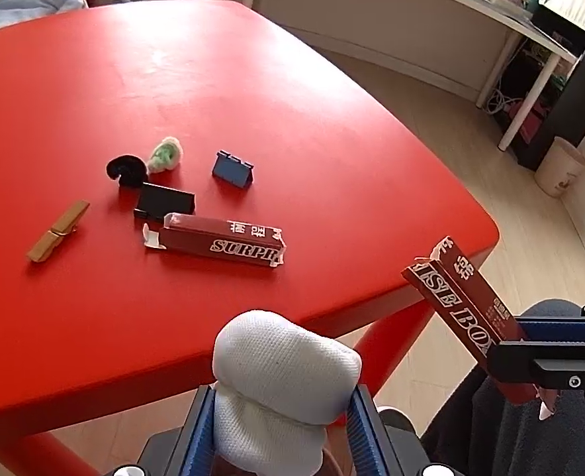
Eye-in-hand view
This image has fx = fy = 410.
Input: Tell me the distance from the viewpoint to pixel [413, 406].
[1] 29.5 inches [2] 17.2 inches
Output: [1] 29.5 inches
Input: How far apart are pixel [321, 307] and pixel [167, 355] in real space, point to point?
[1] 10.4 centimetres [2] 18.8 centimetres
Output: [1] 10.4 centimetres
